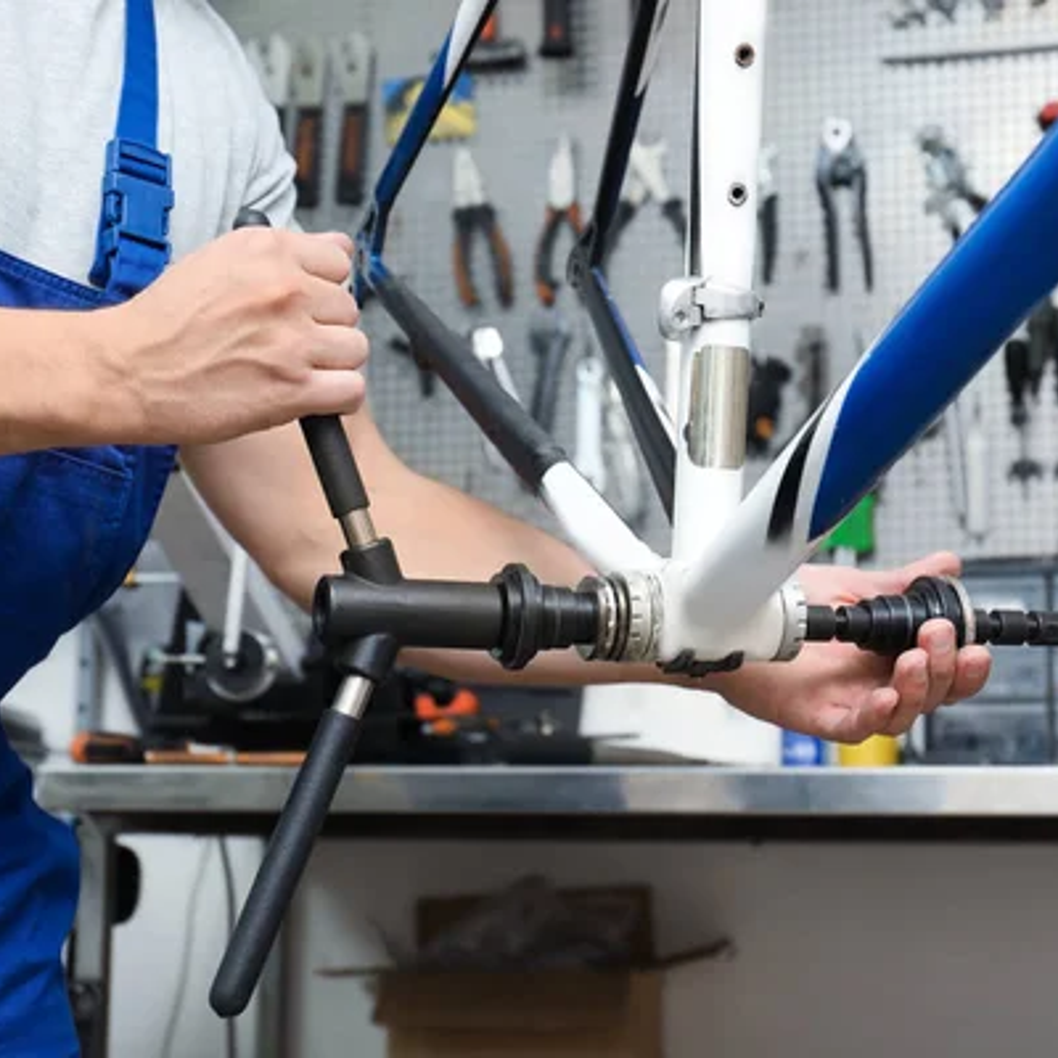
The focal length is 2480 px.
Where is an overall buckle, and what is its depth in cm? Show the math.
Pixel: (133, 212)
Edges: (125, 284), (141, 146)
Size in the image = sqrt((141 - 125)^2 + (284 - 146)^2) = 139 px
Physical size: about 8.0 cm
Depth = focal length * physical size / size in the image = 2480 * 8.0 / 139 = 142.7 cm
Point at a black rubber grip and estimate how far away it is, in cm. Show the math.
Pixel: (284, 863)
Edges: (220, 1014), (345, 715)
Size in the image = sqrt((345 - 220)^2 + (1014 - 715)^2) = 324 px
Physical size: about 14.2 cm
Depth = focal length * physical size / size in the image = 2480 * 14.2 / 324 = 108.7 cm
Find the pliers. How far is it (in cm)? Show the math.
Pixel: (831, 178)
Edges: (837, 117), (839, 286)
Size in the image = sqrt((839 - 837)^2 + (286 - 117)^2) = 169 px
Physical size: about 18.0 cm
Depth = focal length * physical size / size in the image = 2480 * 18.0 / 169 = 264.1 cm
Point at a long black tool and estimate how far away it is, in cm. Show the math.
Pixel: (329, 728)
Edges: (234, 1014), (265, 220)
Size in the image = sqrt((265 - 234)^2 + (1014 - 220)^2) = 795 px
Physical size: about 35.5 cm
Depth = focal length * physical size / size in the image = 2480 * 35.5 / 795 = 110.7 cm
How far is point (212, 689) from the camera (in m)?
2.256
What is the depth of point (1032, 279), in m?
1.035
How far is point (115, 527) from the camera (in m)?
1.421
